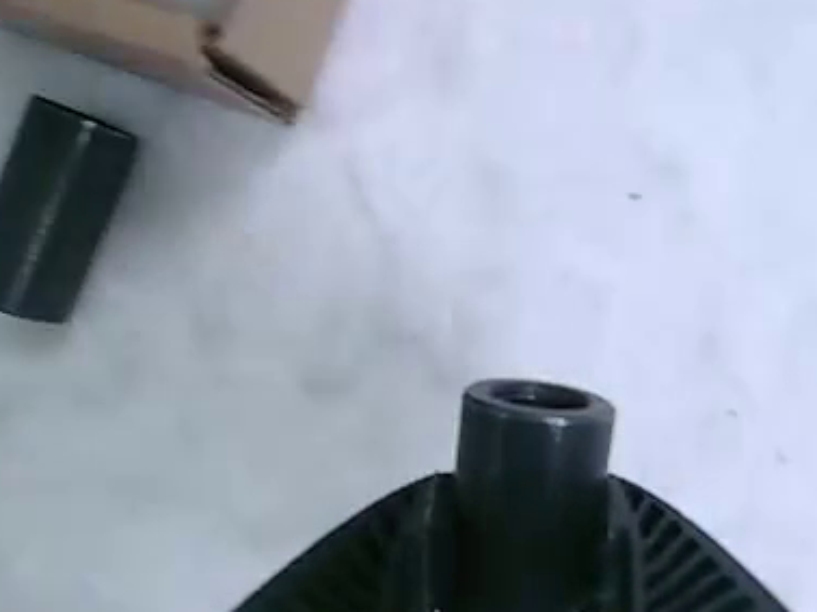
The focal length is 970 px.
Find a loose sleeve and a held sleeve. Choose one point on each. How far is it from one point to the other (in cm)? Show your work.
Loose sleeve: pixel (46, 210), depth ≈ 15.4 cm
Held sleeve: pixel (532, 571), depth ≈ 11.7 cm
Gap in the image plane ≈ 9.1 cm
Depth gap = 15.4 − 11.7 = 3.7 cm
Total distance = √(gap in the image plane² + depth gap²) = √(9.1² + 3.7²) = 9.8 cm
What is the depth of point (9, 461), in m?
0.169
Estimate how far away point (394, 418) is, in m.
0.163
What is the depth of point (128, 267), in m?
0.166
